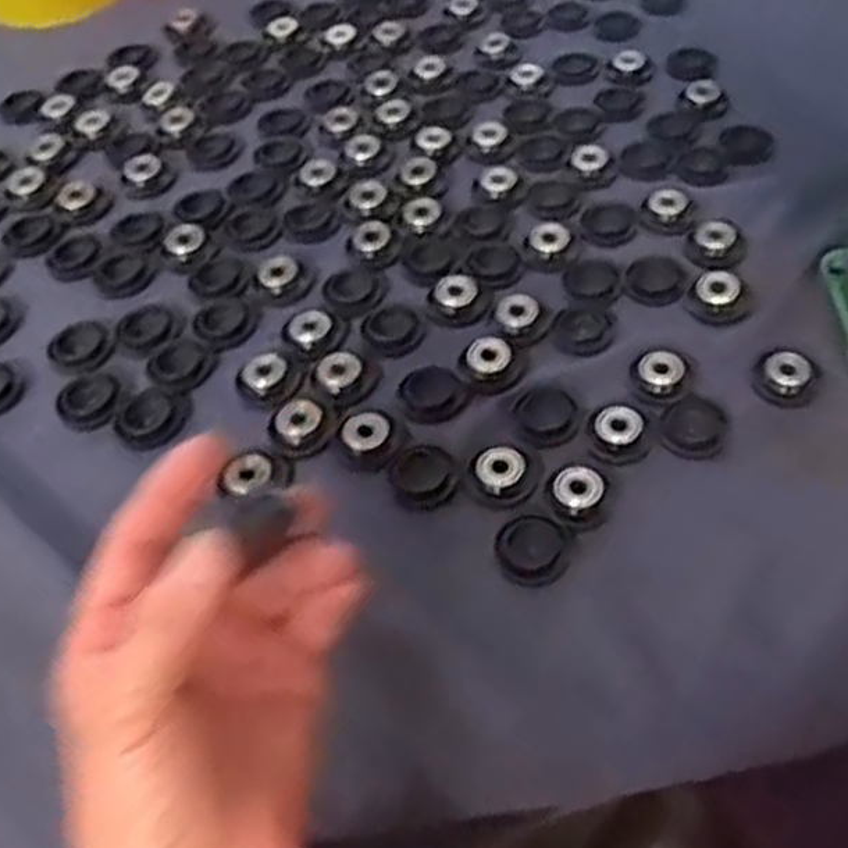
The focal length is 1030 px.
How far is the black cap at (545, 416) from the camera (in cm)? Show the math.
Endpoints: (513, 416), (578, 416)
True size ≈ 3.2 cm
Size in pixels = 578 - 513 = 65 px
Distance from the camera = focal length · true size / size in pixels = 1030 · 3.2 / 65 = 50.7 cm
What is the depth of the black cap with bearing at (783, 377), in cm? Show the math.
Endpoints: (753, 377), (819, 377)
True size ≈ 3.3 cm
Size in pixels = 819 - 753 = 66 px
Distance from the camera = focal length · true size / size in pixels = 1030 · 3.3 / 66 = 51.5 cm
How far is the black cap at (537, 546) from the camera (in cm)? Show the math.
Endpoints: (494, 546), (571, 546)
True size ≈ 3.4 cm
Size in pixels = 571 - 494 = 77 px
Distance from the camera = focal length · true size / size in pixels = 1030 · 3.4 / 77 = 45.5 cm
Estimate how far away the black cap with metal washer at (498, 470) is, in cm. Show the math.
Endpoints: (467, 476), (536, 476)
True size ≈ 3.2 cm
Size in pixels = 536 - 467 = 69 px
Distance from the camera = focal length · true size / size in pixels = 1030 · 3.2 / 69 = 47.8 cm
